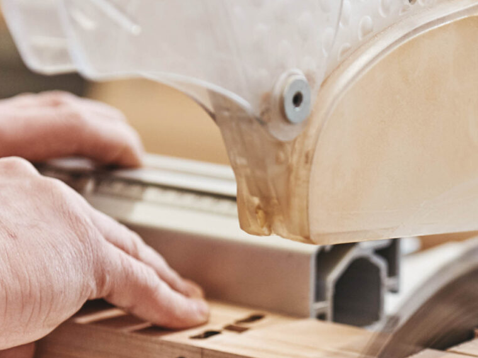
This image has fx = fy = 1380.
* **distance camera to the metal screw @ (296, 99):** 20.5 in
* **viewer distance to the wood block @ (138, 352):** 25.3 in
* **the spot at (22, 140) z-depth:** 29.9 in
